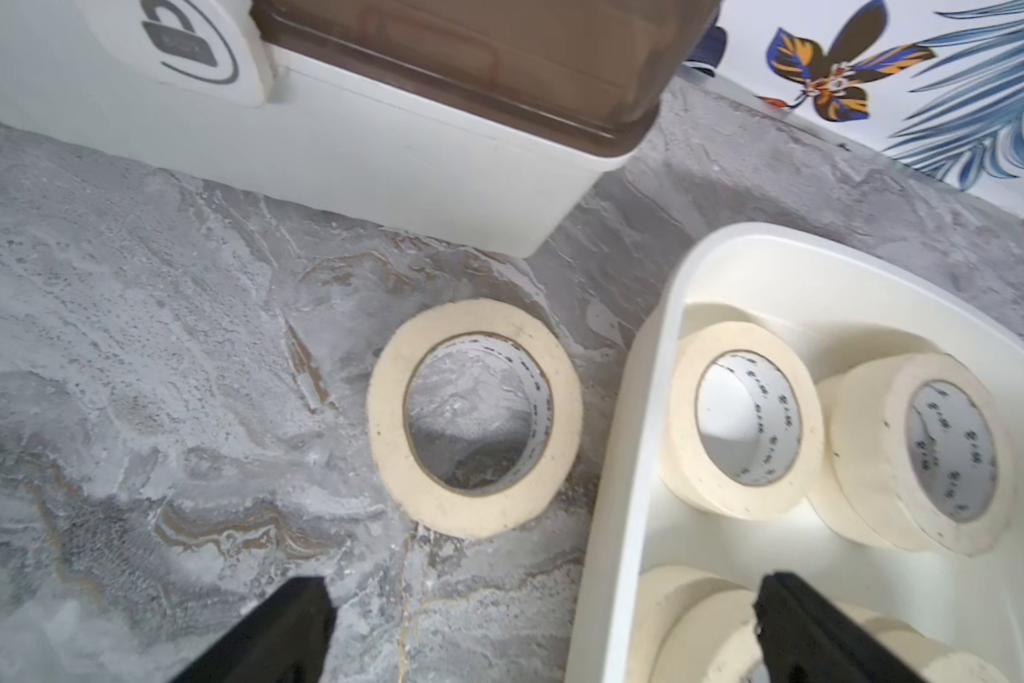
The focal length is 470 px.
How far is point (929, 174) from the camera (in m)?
0.502
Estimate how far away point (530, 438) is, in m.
0.284
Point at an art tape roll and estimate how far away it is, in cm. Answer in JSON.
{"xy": [760, 485], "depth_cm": 28.9}
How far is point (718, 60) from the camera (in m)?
0.415
